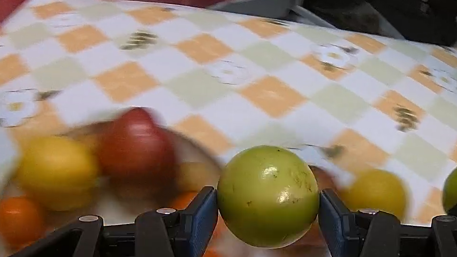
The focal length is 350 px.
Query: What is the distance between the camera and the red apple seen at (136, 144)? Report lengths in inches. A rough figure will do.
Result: 9 inches
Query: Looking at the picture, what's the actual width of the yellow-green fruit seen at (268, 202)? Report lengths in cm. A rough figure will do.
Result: 4 centimetres
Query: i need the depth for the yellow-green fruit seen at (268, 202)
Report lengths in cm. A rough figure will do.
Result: 13 centimetres
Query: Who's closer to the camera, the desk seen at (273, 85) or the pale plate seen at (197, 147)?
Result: the pale plate
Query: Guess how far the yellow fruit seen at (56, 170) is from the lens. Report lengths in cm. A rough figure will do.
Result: 20 centimetres
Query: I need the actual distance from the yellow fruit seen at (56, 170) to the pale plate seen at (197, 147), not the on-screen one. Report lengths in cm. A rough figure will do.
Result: 11 centimetres
